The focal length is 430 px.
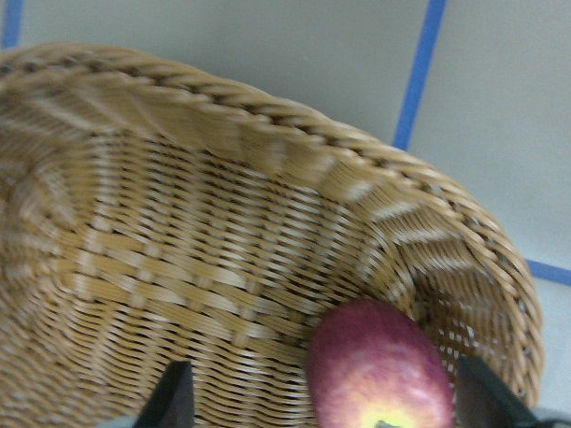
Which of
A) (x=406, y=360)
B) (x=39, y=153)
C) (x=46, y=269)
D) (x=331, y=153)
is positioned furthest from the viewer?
(x=46, y=269)

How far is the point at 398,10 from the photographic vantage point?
24.8 cm

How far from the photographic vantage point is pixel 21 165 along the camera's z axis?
0.246 metres

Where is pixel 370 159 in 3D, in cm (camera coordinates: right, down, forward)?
(3.8, -2.5, 19.6)

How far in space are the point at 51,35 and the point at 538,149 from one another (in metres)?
0.297

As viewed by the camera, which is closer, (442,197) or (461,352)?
(442,197)

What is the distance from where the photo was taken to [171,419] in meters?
0.121

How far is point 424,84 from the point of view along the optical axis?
25.7cm

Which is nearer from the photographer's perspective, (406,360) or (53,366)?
(406,360)

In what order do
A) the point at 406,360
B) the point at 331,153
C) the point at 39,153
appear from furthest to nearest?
the point at 39,153
the point at 406,360
the point at 331,153

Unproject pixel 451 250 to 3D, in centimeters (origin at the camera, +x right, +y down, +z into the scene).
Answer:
(8.7, 1.9, 22.7)

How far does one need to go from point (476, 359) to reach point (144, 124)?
7.63 inches

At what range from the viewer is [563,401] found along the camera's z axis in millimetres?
291

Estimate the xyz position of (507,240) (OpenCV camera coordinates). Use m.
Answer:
(0.107, 0.013, 0.209)

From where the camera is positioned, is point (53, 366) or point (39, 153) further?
point (53, 366)

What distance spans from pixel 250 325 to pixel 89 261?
0.345ft

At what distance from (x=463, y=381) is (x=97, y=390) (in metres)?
0.230

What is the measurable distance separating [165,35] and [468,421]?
0.239 metres

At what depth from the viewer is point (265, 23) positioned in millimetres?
249

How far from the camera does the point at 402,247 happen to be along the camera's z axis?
260 mm

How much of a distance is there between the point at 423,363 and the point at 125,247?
18.0 centimetres

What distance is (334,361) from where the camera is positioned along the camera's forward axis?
222mm

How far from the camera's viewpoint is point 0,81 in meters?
0.189
